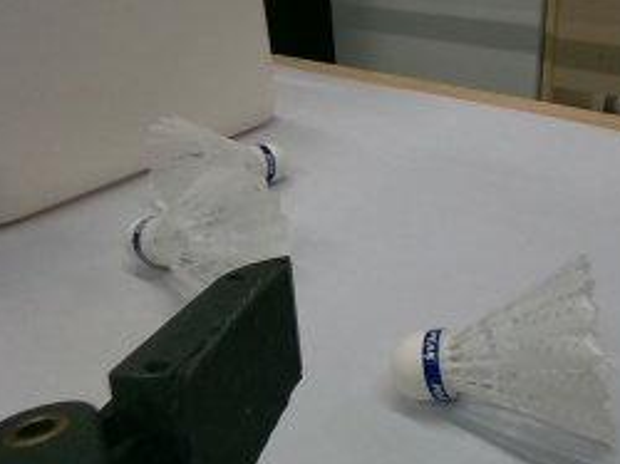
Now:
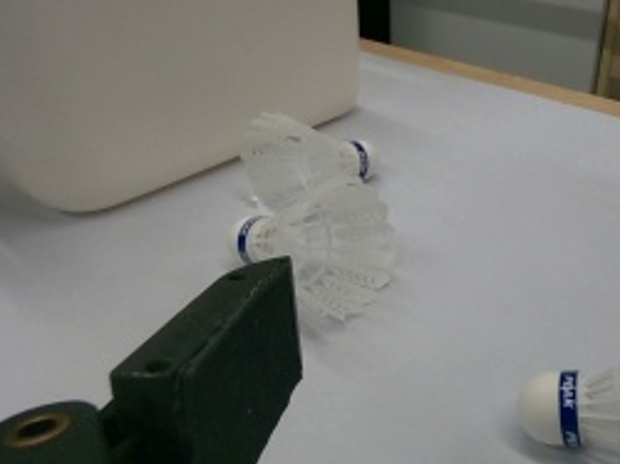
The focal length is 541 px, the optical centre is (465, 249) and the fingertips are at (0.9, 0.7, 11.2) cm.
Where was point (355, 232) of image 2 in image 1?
[253, 225]
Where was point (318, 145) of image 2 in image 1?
[223, 149]
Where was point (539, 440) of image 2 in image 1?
[414, 398]
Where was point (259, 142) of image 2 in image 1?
[162, 150]
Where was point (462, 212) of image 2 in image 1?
[368, 204]
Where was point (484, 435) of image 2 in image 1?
[363, 398]
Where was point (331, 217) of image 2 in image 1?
[229, 212]
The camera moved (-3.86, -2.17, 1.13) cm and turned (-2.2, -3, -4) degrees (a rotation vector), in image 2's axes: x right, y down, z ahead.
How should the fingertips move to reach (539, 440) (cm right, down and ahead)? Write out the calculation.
Same point in image 1: (414, 398)
Lens distortion: small
With the camera's turn undone = (414, 398) rotated by (2.2, 3, 4) degrees = (433, 372)
Disparity in x = 433 - 539 = -106 px
Pixels from centre = 433 - 465 = -32 px
Depth = (focal length · move right - pixels from centre · move ahead) / disparity = (541 · (-3.86) - (-32) · 1.13) / (-106) = (-2088.26 - (-36.16)) / (-106) = -2052.1 / (-106) = 19.4 cm
Right of the camera = (x - centre x) · depth / focal length = (539 - 465) · 19.4 / 541 = 2.7 cm
Down from the camera = (y - centre y) · depth / focal length = (440 - 249) · 19.4 / 541 = 6.8 cm
From the fingertips = (right, down, depth) - fingertips = (2.7, 6.8, 19.4) - (0.9, 0.7, 11.2) = (1.8, 6.1, 8.2) cm
Between the fingers? no
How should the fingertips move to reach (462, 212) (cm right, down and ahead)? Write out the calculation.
Same point in image 1: (368, 204)
Lens distortion: small
With the camera's turn undone = (368, 204) rotated by (2.2, 3, 4) degrees = (401, 178)
Disparity in x = 401 - 462 = -61 px
Pixels from centre = 401 - 465 = -64 px
Depth = (focal length · move right - pixels from centre · move ahead) / disparity = (541 · (-3.86) - (-64) · 1.13) / (-61) = (-2088.26 - (-72.32)) / (-61) = -2015.94 / (-61) = 33.0 cm
Right of the camera = (x - centre x) · depth / focal length = (462 - 465) · 33.0 / 541 = -0.2 cm
Down from the camera = (y - centre y) · depth / focal length = (212 - 249) · 33.0 / 541 = -2.3 cm
From the fingertips = (right, down, depth) - fingertips = (-0.2, -2.3, 33.0) - (0.9, 0.7, 11.2) = (-1.1, -3.0, 21.8) cm
Between the fingers? no
